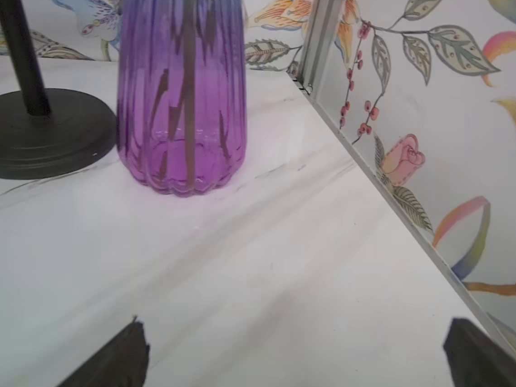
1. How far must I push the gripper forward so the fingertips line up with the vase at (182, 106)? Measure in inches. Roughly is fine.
6
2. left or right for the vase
left
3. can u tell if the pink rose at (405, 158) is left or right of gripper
right
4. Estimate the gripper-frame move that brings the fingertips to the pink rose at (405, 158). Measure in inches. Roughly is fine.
right 5, down 3, forward 11
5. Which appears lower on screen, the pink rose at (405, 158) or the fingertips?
the fingertips
